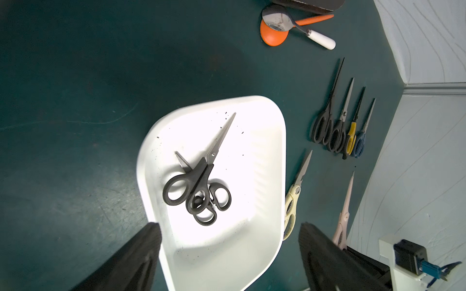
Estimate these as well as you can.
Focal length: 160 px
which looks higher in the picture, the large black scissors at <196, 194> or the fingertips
The large black scissors at <196, 194>.
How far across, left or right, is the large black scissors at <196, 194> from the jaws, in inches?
2 inches to the left.
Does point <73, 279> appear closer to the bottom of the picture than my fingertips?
Yes.
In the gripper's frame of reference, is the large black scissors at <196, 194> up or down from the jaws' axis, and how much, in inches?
3 inches down.
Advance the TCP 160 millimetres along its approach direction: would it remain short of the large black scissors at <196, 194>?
no
